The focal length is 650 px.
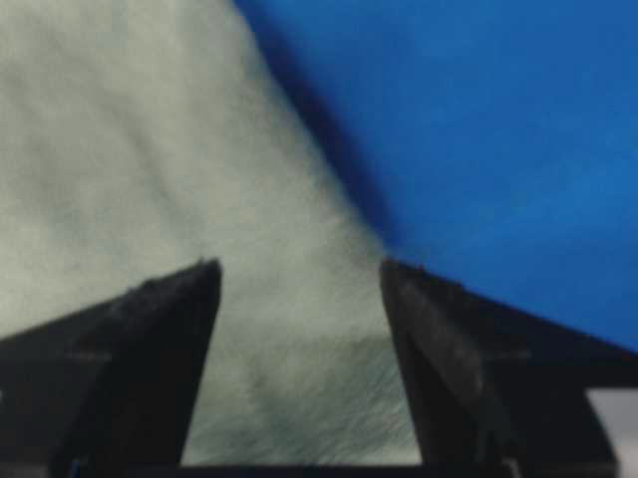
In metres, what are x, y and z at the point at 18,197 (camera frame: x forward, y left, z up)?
(0.222, 0.102, 0.017)

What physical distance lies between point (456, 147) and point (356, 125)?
36 mm

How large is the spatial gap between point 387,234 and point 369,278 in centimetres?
1.8

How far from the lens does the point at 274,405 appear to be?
0.229 meters

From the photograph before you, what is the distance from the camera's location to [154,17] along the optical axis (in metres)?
0.213

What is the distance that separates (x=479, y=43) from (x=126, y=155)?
0.127 metres

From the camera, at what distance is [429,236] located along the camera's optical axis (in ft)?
0.752

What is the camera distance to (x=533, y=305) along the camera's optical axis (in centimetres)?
23.1

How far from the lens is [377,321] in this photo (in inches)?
8.83

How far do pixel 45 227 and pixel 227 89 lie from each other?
0.259 ft

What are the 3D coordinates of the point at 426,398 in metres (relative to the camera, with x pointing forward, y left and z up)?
(0.132, -0.023, -0.031)

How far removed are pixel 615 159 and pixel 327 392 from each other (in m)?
0.129

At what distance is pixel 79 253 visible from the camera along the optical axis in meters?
0.224

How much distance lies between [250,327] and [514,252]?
0.317ft

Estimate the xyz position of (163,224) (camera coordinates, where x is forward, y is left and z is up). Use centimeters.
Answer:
(22.2, 5.2, 0.8)

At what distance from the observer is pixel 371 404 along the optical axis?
0.746 feet

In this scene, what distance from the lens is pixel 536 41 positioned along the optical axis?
8.78 inches

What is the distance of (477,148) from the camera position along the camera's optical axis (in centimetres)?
22.6
